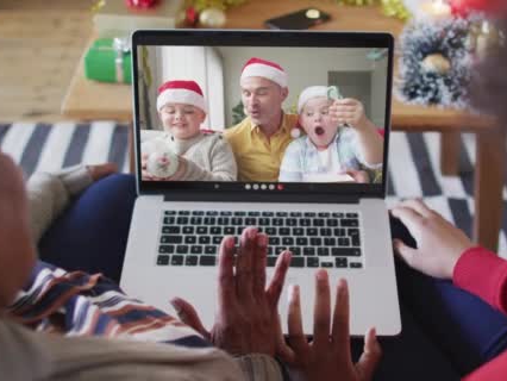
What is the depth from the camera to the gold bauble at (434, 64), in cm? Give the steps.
Opposite edges: (421, 63), (450, 63)
Real size across the line of sight ≈ 5.4 cm
Size in the image = 450 - 421 = 29 px
Focal length ≈ 840 px
Depth = focal length × real size / size in the image = 840 × 5.4 / 29 = 156.4 cm
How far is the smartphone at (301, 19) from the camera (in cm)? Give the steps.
Opposite edges: (268, 28), (327, 12)
Real size across the line of sight ≈ 12.8 cm
Size in the image = √((327 - 268)² + (28 - 12)²) = 61 px
Depth = focal length × real size / size in the image = 840 × 12.8 / 61 = 176.3 cm
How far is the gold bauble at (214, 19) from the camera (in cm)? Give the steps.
Opposite edges: (198, 17), (226, 17)
Real size across the line of sight ≈ 5.7 cm
Size in the image = 226 - 198 = 28 px
Depth = focal length × real size / size in the image = 840 × 5.7 / 28 = 171.0 cm
